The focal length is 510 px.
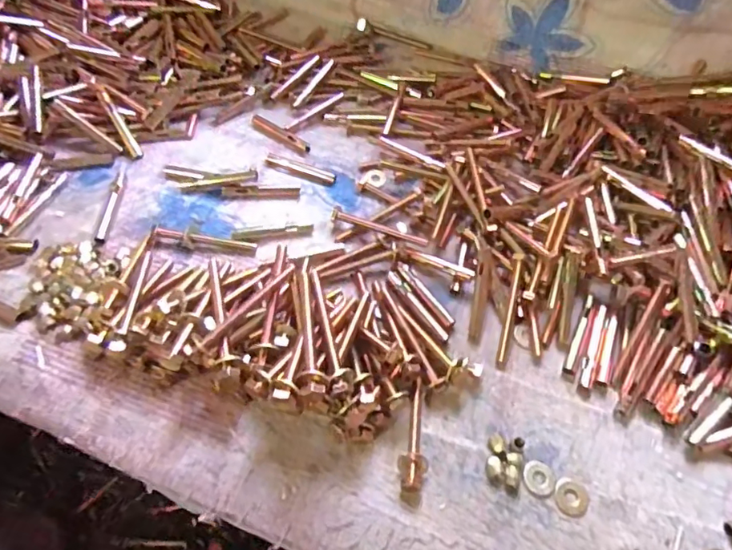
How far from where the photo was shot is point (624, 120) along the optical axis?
1.922 ft

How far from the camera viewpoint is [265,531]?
15.52 inches

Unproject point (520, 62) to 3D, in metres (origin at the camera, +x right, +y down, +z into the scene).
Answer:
(0.208, -0.287, 0.663)

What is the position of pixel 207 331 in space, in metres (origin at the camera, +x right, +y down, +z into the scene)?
(-0.127, 0.044, 0.420)

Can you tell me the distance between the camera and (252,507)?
400mm

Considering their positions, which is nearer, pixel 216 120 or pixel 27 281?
pixel 27 281

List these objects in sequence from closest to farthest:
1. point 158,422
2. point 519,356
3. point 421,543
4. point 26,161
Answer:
point 421,543 < point 158,422 < point 519,356 < point 26,161

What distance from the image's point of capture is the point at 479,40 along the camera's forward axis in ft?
2.187

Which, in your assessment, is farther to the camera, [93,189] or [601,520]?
[93,189]

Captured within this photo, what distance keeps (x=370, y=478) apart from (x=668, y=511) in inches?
9.16

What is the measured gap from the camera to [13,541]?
0.718 meters

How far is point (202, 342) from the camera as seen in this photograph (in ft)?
1.316

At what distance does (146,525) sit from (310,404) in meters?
0.516

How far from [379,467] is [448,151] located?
0.357m

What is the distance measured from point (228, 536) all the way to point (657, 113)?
0.785 meters

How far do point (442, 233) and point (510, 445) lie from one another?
0.215 meters

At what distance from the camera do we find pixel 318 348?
1.347 ft

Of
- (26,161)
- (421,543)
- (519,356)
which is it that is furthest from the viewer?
(26,161)

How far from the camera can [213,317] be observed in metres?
0.428

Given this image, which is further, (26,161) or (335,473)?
(26,161)

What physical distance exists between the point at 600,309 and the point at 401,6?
18.47 inches

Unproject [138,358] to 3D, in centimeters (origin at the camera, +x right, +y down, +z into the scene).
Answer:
(-18.9, 6.8, 44.0)

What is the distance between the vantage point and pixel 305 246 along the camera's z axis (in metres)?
0.529
